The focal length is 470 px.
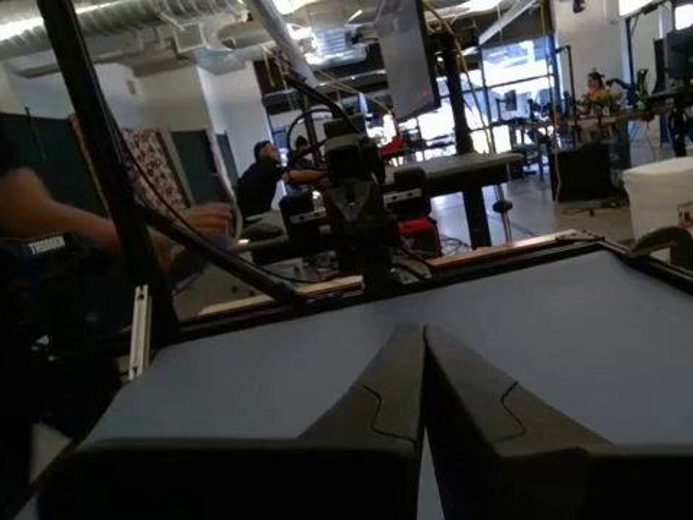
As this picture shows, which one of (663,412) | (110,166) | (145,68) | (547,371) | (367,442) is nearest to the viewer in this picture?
(367,442)

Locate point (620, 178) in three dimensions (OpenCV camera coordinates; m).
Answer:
(2.740, -0.817, 4.510)

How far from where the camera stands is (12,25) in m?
4.39

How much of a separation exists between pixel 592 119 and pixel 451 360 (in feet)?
17.54

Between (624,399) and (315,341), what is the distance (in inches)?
15.55

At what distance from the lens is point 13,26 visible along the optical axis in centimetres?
439.9

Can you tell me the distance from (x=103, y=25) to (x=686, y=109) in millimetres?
5401

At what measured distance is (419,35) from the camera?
1.16 m

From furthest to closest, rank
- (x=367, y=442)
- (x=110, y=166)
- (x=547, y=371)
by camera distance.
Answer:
1. (x=110, y=166)
2. (x=547, y=371)
3. (x=367, y=442)

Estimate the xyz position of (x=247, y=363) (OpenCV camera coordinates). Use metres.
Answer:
(-0.132, 0.139, 0.643)

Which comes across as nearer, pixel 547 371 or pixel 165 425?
pixel 547 371

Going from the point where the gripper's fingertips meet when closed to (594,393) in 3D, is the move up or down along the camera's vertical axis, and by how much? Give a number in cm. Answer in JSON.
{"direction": "down", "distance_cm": 9.8}

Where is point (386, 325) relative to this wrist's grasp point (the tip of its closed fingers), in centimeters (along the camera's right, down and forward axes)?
(3.8, 7.2, 54.5)

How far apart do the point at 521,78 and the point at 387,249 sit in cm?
497.0

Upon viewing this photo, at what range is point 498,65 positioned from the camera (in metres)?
5.02

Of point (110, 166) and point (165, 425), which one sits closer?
point (165, 425)

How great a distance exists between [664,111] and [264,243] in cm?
438.7

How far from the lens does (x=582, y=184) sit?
4.61m

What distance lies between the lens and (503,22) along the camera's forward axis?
194.26 inches

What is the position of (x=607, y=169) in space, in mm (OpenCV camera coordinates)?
(2601, -901, 4507)

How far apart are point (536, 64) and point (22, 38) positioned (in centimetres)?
504.0

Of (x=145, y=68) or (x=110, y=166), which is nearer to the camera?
(x=110, y=166)

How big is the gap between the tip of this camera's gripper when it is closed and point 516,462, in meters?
0.06

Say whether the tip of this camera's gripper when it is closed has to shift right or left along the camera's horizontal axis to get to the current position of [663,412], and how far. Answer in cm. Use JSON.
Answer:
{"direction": "right", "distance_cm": 23.3}

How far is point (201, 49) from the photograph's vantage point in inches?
207.34

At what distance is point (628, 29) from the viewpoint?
15.563ft

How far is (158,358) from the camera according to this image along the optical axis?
2.416ft
